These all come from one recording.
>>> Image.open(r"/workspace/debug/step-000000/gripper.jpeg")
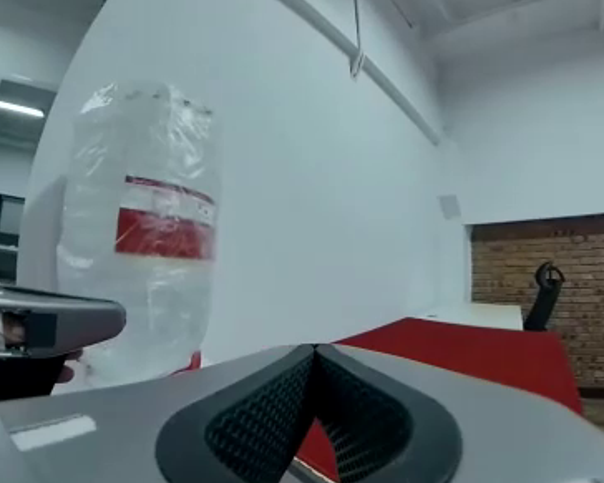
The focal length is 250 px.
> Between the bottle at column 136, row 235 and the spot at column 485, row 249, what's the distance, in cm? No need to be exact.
around 222 cm
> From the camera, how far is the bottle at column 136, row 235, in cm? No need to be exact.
around 28 cm
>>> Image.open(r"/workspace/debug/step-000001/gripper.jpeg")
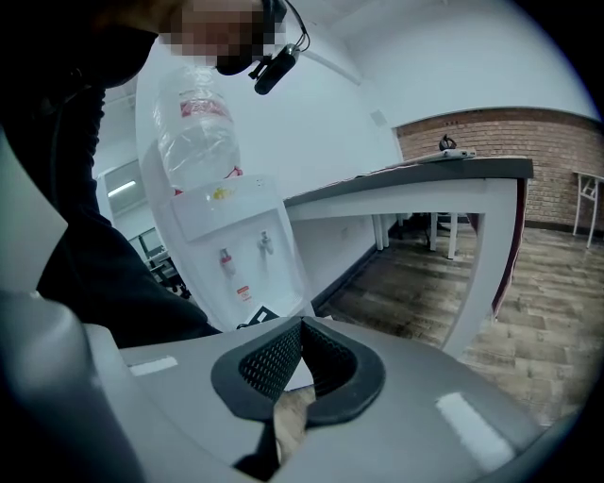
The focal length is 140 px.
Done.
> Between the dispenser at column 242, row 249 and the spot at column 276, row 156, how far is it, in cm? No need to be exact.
around 55 cm
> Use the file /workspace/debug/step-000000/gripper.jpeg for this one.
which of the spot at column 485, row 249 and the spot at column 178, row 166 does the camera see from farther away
the spot at column 485, row 249
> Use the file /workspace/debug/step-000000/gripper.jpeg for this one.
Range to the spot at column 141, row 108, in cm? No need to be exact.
around 27 cm
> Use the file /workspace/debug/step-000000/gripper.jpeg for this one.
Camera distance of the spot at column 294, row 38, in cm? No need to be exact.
around 77 cm
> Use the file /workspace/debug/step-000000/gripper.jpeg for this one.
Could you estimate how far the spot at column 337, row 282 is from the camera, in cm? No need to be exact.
around 92 cm
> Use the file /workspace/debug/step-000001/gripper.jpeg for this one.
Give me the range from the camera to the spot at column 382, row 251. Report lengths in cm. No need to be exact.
around 135 cm
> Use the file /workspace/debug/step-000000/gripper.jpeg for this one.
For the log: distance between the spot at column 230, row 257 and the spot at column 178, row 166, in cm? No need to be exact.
around 36 cm
